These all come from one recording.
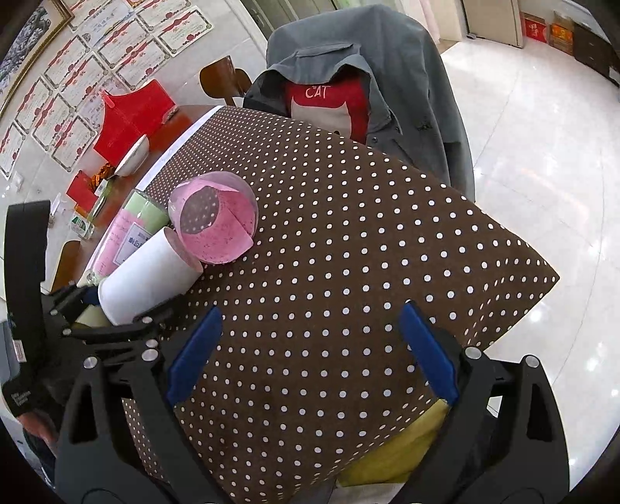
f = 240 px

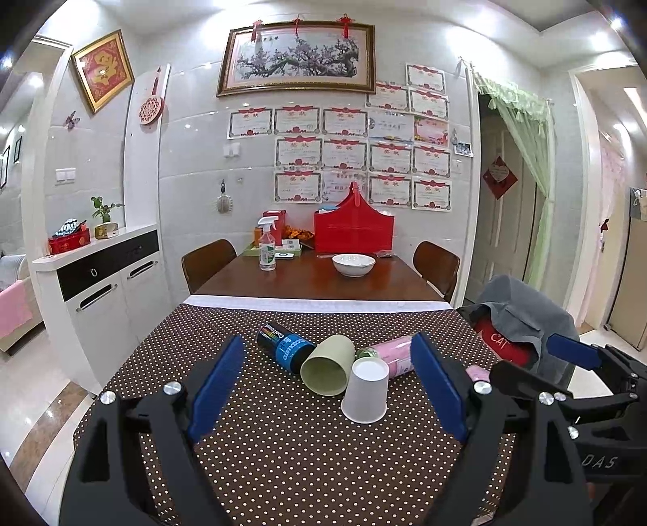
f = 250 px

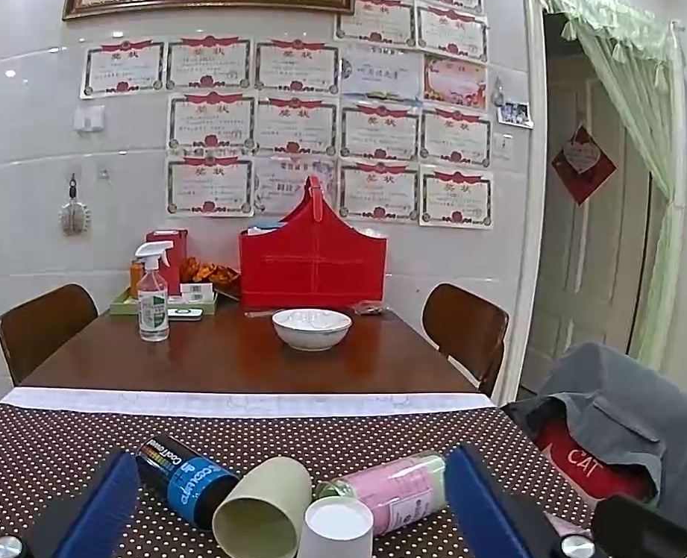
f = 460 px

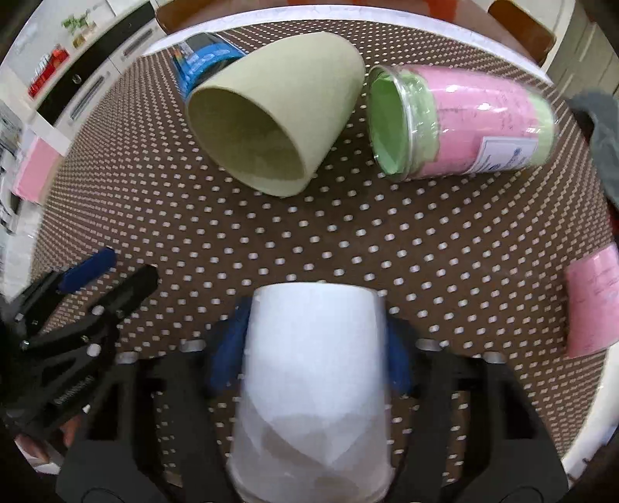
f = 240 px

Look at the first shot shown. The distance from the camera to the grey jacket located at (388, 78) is 344 millimeters.
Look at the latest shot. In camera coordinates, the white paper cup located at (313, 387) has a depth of 70 millimeters.
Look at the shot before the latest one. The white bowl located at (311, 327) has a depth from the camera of 993 millimeters.
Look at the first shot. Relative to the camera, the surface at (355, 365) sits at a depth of 114 millimeters.
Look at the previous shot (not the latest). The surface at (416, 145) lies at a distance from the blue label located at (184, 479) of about 1346 millimeters.
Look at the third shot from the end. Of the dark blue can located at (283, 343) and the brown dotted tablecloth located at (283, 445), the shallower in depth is the brown dotted tablecloth.
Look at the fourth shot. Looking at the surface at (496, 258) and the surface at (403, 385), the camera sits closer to the surface at (403, 385).
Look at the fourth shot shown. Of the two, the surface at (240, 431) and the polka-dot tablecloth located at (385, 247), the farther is the polka-dot tablecloth located at (385, 247).
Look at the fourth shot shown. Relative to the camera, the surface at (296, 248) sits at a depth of 139 millimeters.
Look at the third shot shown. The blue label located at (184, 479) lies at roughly 385 millimeters from the camera.
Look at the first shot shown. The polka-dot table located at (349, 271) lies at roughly 143 millimeters from the camera.
